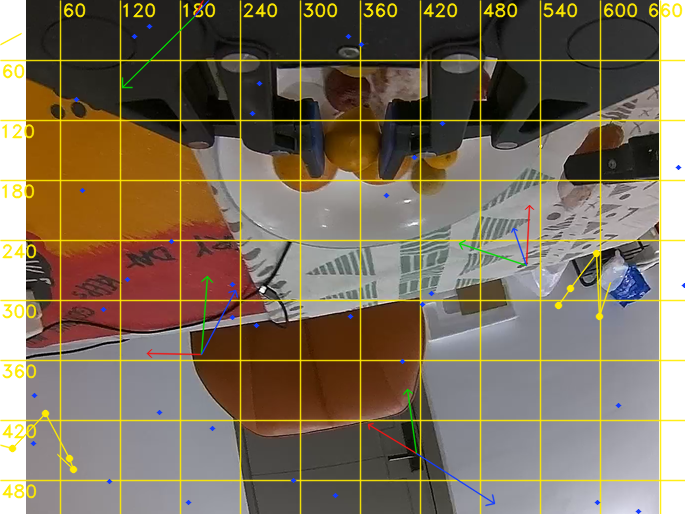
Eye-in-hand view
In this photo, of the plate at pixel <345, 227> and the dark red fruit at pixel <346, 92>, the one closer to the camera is the dark red fruit.
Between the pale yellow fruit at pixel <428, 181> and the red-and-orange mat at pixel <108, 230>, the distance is 267 millimetres.
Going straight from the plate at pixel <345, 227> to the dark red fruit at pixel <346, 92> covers 125 millimetres.
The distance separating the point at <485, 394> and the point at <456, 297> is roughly 486 millimetres.
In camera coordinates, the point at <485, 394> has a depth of 1560 millimetres.
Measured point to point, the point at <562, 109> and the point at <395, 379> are 699 millimetres apart.
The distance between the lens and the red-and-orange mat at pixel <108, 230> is 280 millimetres.
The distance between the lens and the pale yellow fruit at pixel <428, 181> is 259 millimetres.
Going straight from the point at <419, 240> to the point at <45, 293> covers 438 millimetres.
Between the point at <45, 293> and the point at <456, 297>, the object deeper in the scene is the point at <456, 297>.
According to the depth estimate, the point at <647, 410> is 1387 millimetres from the camera.
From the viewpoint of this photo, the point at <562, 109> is 70 millimetres away.
